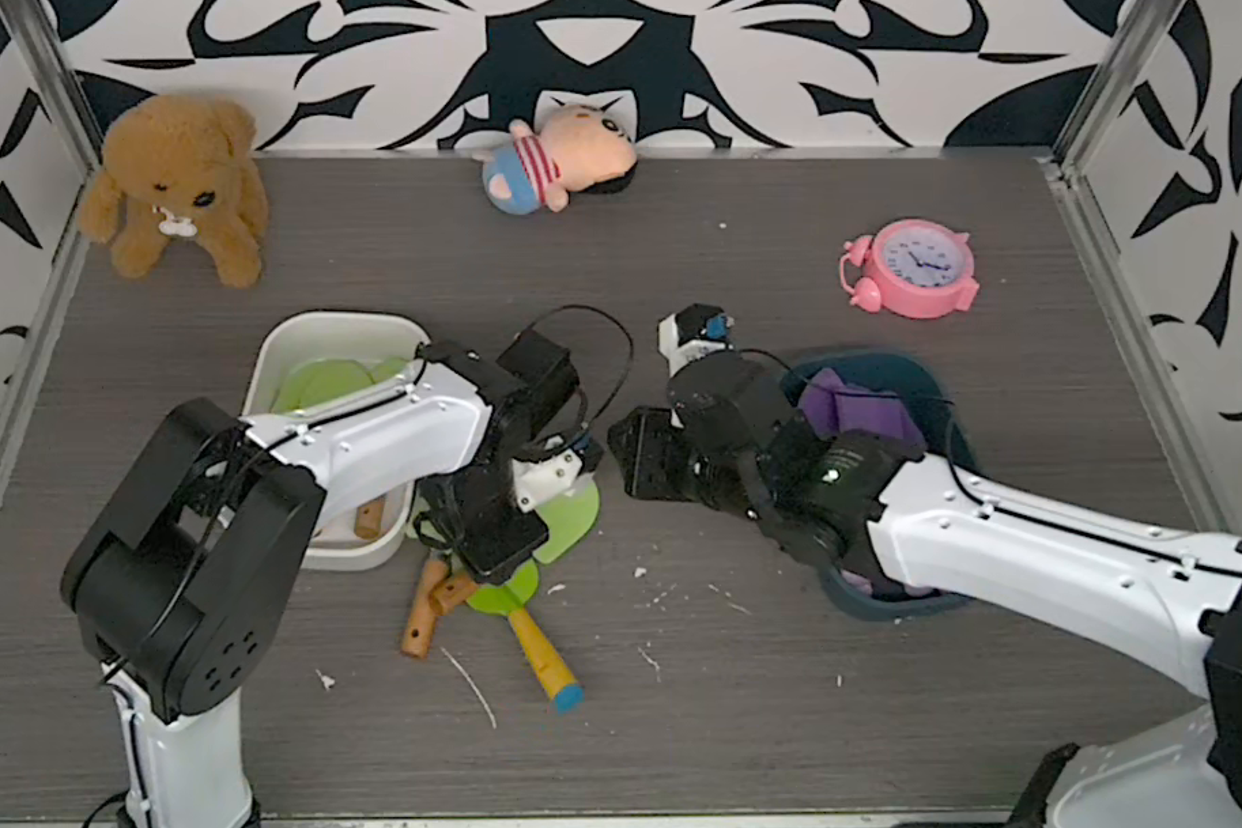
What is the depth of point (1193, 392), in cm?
108.4
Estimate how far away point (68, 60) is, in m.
1.160
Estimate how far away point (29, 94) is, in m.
1.140
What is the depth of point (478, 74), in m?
1.188
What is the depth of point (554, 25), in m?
1.142
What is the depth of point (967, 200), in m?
1.216
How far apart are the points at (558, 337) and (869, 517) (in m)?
0.288
